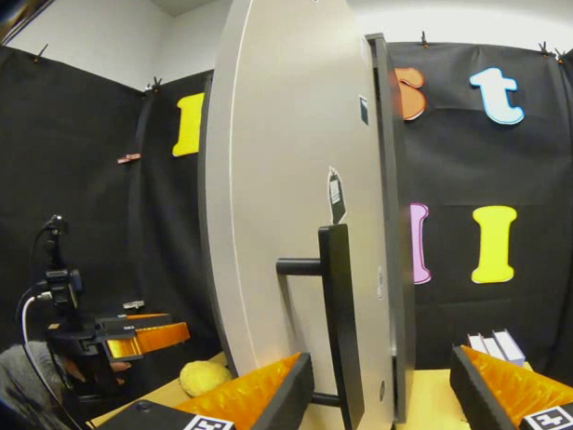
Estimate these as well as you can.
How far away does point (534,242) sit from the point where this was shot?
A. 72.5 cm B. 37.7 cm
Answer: A
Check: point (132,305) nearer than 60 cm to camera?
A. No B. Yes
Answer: A
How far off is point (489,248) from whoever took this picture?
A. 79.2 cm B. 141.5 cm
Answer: A
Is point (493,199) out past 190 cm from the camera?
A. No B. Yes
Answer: A
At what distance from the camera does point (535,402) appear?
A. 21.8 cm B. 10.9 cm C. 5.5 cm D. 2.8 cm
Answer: C
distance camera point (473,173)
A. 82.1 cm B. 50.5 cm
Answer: A
